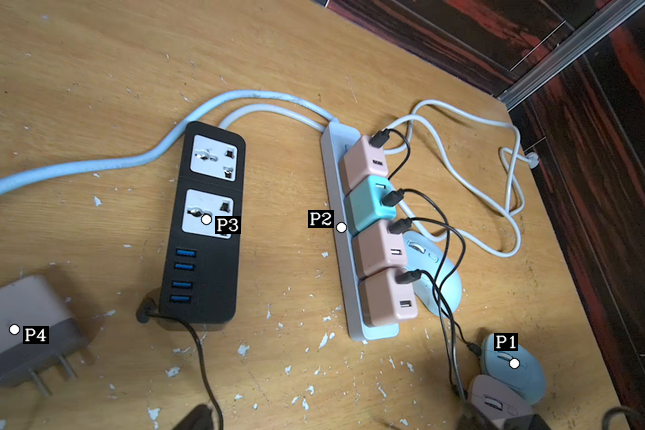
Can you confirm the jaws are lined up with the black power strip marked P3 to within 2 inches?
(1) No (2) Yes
1
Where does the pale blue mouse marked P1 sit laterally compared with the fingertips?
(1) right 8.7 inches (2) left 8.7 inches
1
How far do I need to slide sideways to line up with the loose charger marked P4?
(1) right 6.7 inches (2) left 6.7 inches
2
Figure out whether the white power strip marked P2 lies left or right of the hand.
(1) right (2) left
1
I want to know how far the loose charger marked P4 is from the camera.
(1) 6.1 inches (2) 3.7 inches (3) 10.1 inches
1
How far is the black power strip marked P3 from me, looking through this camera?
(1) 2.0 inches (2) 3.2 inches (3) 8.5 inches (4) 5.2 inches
3
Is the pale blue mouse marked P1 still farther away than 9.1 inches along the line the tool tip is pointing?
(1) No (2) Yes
1
